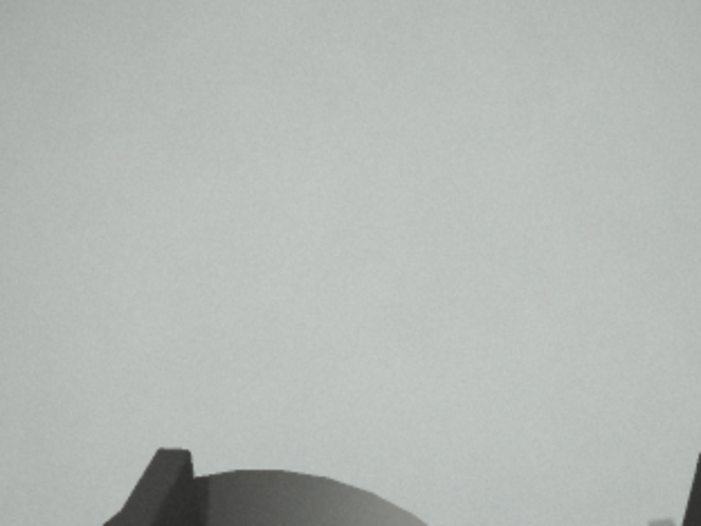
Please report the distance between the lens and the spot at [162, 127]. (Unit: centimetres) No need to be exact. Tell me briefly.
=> Its depth is about 23 cm.
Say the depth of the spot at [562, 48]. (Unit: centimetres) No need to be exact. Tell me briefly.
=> It's 22 cm away.
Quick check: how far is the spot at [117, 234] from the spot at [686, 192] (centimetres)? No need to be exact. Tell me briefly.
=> Just about 18 cm.
